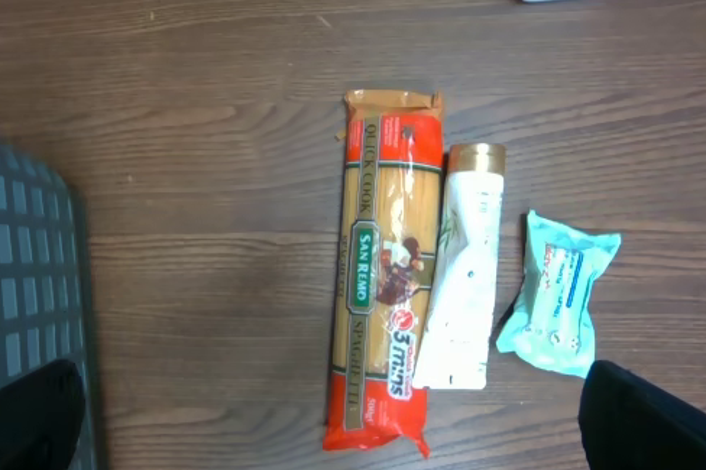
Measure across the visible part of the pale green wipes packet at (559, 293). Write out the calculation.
True size: about 12.4 cm
Opposite edges: (540, 368), (575, 231)
Size in the image = sqrt((575 - 540)^2 + (368 - 231)^2) = 141 px
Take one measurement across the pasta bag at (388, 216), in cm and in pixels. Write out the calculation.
True size: about 30.9 cm
Opposite edges: (376, 446), (396, 92)
Size in the image = sqrt((396 - 376)^2 + (446 - 92)^2) = 355 px
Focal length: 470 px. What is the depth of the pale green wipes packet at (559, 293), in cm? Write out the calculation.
Depth = focal length * true size / size in the image = 470 * 12.4 / 141 = 41.3 cm
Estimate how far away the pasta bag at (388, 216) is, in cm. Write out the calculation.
Depth = focal length * true size / size in the image = 470 * 30.9 / 355 = 40.9 cm
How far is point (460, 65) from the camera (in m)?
0.448
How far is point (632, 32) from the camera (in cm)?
44.2
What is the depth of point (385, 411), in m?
0.388
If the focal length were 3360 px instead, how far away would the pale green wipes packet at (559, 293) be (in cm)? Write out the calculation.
Depth = focal length * true size / size in the image = 3360 * 12.4 / 141 = 295.5 cm
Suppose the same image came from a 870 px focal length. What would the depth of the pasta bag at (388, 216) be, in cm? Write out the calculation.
Depth = focal length * true size / size in the image = 870 * 30.9 / 355 = 75.7 cm
